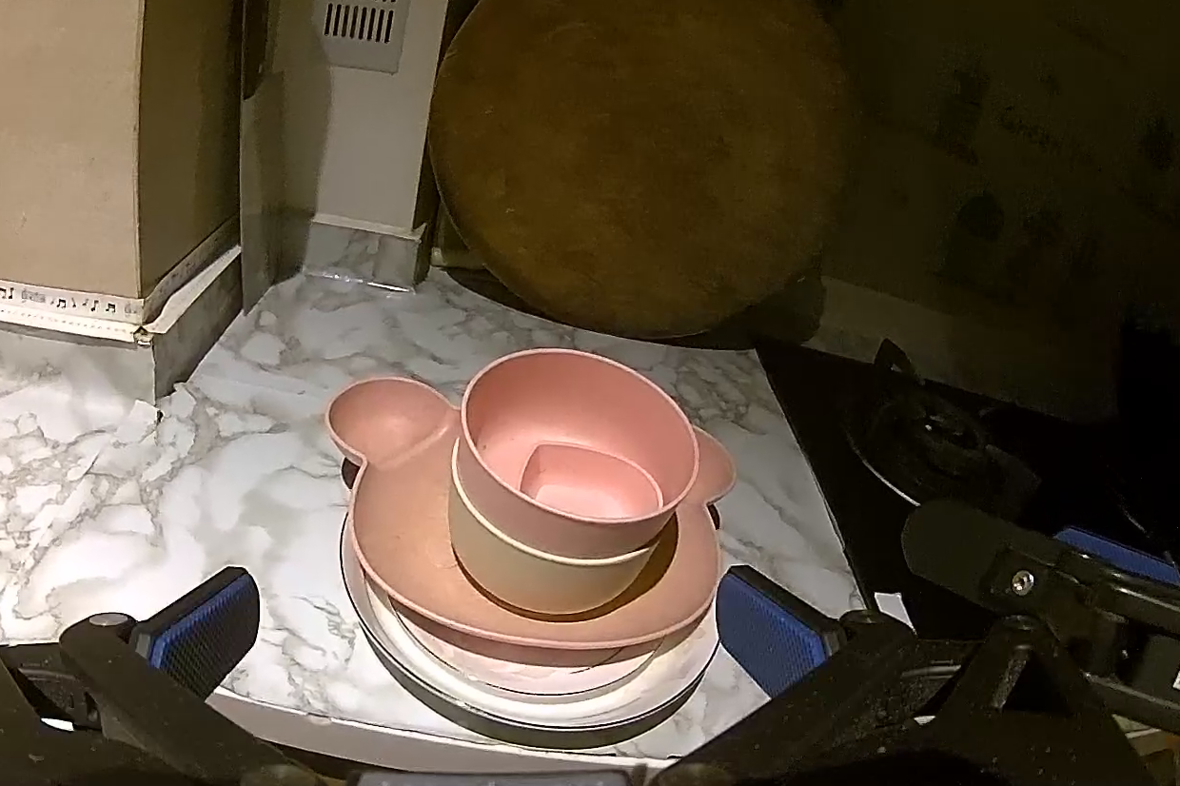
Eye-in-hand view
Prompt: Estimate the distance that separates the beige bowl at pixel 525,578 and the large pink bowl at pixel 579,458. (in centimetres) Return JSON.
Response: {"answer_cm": 7.3}

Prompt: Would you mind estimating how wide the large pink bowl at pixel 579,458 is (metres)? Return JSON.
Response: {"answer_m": 0.113}

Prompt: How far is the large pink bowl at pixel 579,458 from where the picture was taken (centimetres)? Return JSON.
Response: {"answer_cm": 36.2}

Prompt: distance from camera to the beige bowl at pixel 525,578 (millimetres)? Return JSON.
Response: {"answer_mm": 320}

